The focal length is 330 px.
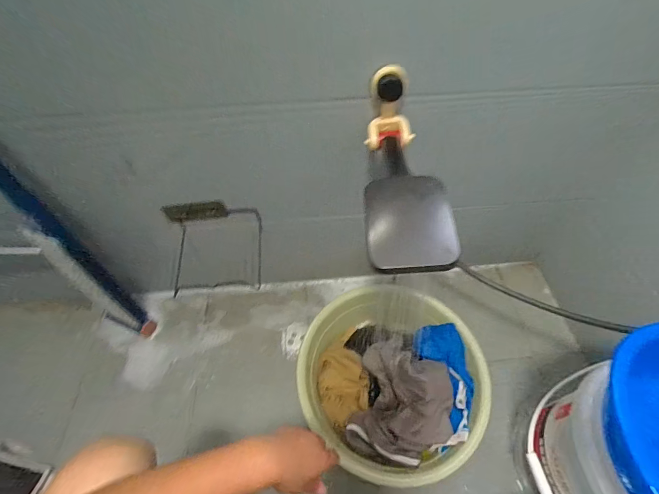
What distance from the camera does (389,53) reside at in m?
0.774

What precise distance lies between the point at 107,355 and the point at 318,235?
23.66 inches

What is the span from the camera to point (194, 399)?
80.6cm

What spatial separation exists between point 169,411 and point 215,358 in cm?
15.2

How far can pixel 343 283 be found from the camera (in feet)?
3.201

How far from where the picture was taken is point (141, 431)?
2.400 feet

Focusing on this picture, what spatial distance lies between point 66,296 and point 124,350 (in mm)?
194

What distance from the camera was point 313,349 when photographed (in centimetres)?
75.1

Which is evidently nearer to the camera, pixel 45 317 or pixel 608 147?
pixel 608 147

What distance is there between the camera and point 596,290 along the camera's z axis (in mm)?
785

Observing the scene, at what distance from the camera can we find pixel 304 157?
72.0 cm

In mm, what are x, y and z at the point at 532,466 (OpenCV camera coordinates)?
(382, 412, 628)

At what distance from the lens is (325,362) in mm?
782

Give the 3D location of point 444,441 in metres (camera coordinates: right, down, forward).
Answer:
(0.223, 0.379, 0.650)

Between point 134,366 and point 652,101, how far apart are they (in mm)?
1224

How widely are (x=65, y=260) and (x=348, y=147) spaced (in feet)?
2.134

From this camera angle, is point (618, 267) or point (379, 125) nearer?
point (379, 125)

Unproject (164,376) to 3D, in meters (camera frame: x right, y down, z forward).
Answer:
(-0.407, 0.320, 0.826)

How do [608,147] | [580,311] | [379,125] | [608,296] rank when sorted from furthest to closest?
[580,311], [608,296], [608,147], [379,125]

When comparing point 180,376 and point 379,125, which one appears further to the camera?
point 180,376

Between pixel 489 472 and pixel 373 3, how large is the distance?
1.042m

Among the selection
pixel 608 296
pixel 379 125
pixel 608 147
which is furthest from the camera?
pixel 608 296

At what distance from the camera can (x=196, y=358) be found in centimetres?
86.2
